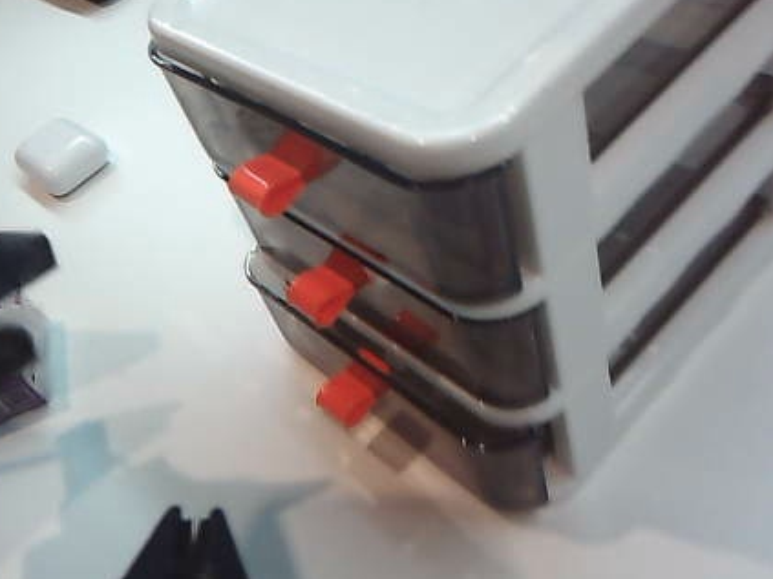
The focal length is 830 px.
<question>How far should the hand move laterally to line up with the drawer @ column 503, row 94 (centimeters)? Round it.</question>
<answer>right by 6 centimetres</answer>
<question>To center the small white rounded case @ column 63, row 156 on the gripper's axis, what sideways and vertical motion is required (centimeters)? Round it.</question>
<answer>left by 12 centimetres, then down by 13 centimetres</answer>
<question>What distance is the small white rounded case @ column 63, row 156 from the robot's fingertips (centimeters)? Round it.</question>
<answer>40 centimetres</answer>
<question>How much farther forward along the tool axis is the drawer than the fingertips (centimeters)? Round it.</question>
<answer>11 centimetres</answer>
